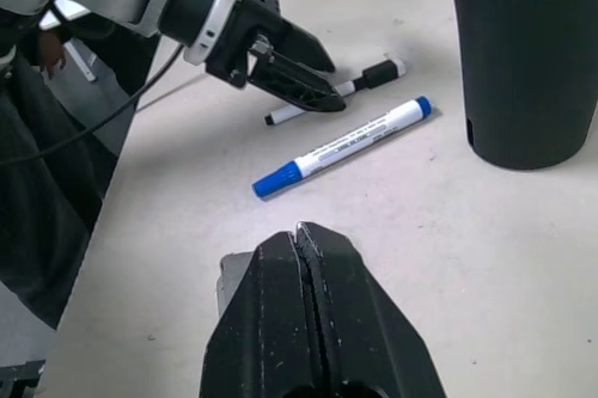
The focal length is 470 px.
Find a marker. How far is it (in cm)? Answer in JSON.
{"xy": [413, 111], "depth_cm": 29.2}
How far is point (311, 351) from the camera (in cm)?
6.5
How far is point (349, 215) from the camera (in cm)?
26.1
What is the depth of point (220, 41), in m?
0.314
